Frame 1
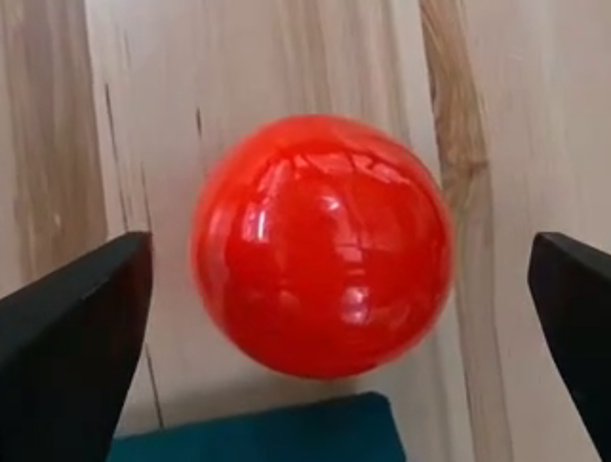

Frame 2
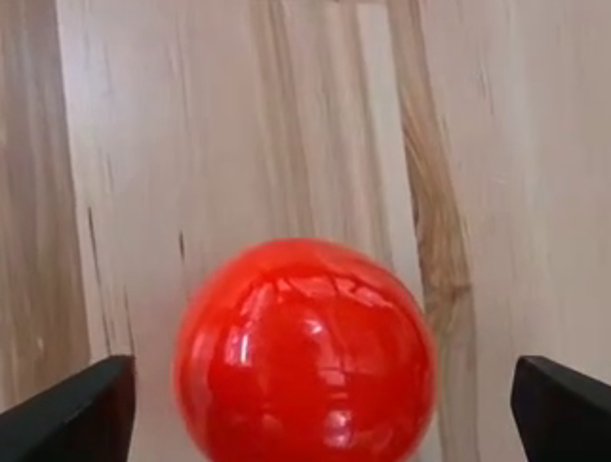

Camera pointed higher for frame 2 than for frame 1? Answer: yes
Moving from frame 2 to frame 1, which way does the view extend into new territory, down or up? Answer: down
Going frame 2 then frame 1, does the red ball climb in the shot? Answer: yes
